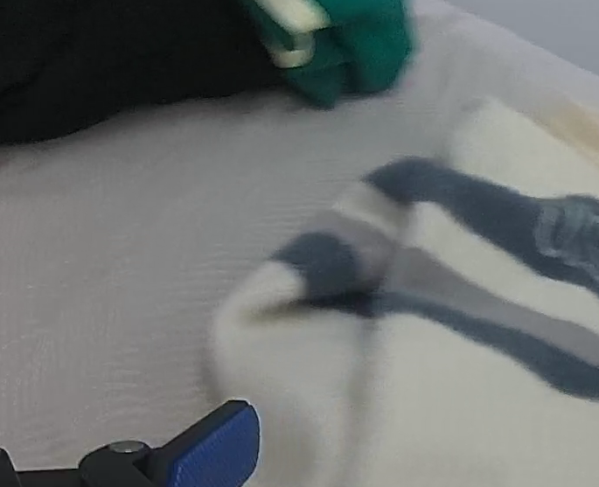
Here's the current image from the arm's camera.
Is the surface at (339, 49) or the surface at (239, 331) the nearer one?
The surface at (239, 331).

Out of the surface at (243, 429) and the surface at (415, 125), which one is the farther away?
The surface at (415, 125).

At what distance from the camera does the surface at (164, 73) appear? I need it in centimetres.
36.5cm.

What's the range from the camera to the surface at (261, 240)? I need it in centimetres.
31.7cm.

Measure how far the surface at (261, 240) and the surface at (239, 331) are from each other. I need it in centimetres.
6.2cm.

